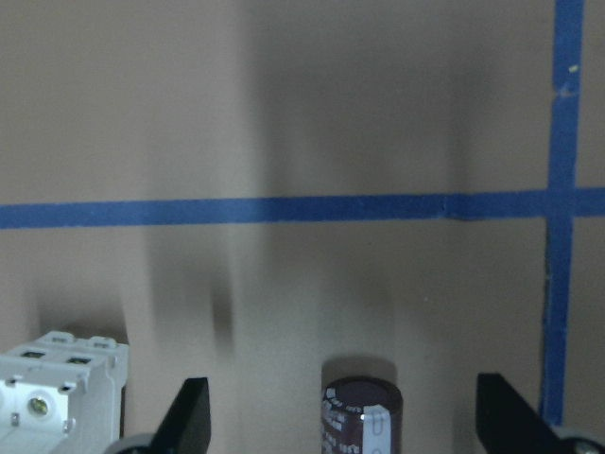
finger-to-capacitor gap - 1 centimetre
